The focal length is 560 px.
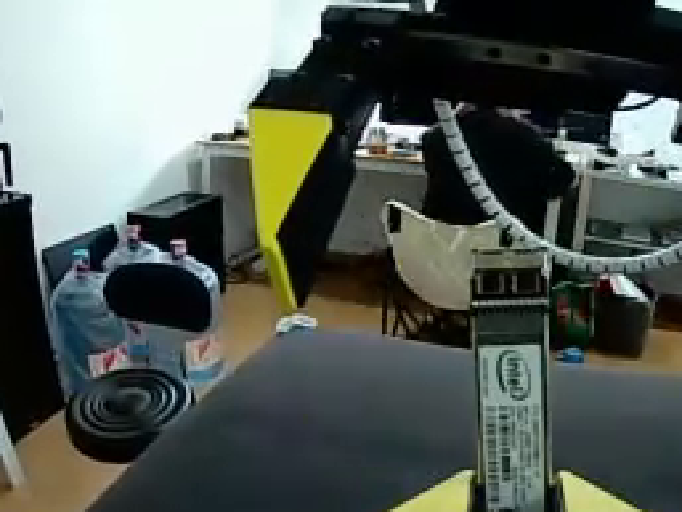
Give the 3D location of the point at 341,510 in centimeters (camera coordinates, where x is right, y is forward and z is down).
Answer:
(-0.8, 35.1, 16.9)

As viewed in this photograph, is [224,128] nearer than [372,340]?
No

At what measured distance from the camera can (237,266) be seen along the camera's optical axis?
320.1cm

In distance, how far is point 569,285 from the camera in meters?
2.184

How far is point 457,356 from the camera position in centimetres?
56.0

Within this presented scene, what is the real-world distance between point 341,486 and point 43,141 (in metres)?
2.082

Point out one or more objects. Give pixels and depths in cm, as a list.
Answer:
- optical module (513, 399): 10.1 cm

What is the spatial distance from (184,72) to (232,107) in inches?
17.28

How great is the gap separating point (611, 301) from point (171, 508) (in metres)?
2.107

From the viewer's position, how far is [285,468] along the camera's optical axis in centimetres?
39.8

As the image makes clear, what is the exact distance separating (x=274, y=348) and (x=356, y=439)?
0.177 metres

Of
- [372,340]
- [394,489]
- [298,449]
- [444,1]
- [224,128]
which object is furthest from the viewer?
[224,128]

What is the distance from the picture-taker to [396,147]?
8.348 feet

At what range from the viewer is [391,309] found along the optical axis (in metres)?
2.536

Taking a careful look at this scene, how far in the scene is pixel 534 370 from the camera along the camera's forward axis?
0.101 metres

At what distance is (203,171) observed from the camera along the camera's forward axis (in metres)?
2.830

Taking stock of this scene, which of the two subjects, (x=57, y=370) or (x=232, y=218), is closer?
(x=57, y=370)

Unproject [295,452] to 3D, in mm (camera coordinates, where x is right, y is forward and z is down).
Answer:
(-41, 417, 150)
